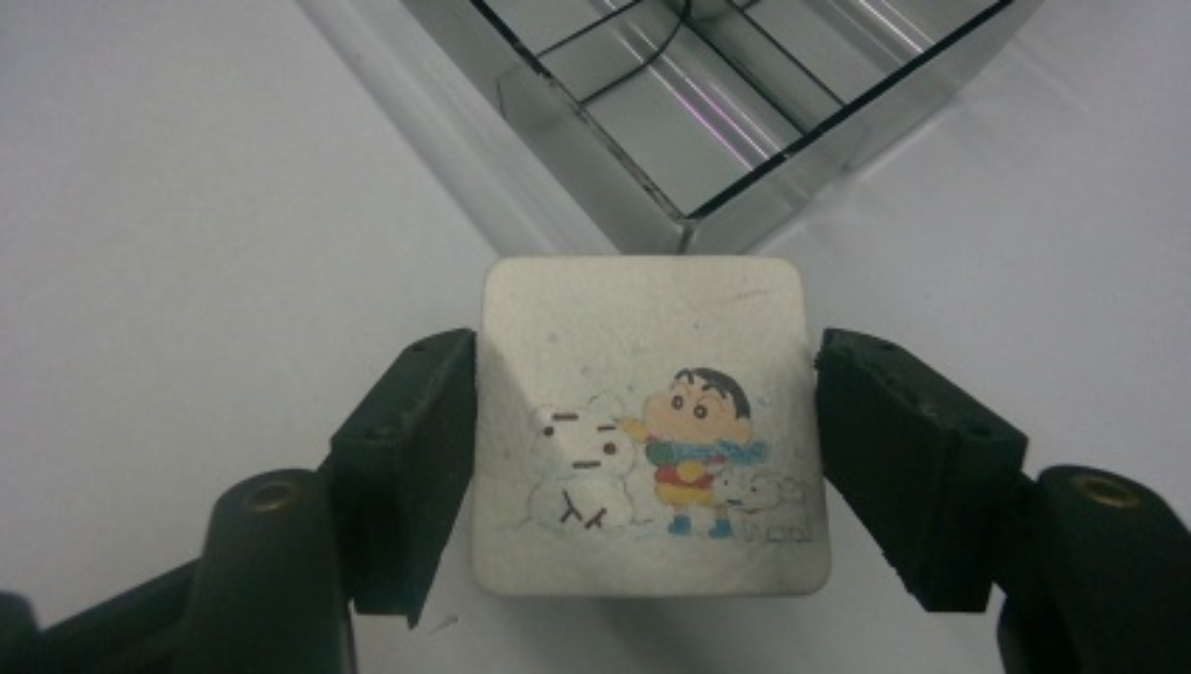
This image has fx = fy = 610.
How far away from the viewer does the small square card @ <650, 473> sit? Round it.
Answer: It's about 0.09 m away.
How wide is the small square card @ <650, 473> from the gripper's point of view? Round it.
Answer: Something like 0.05 m.
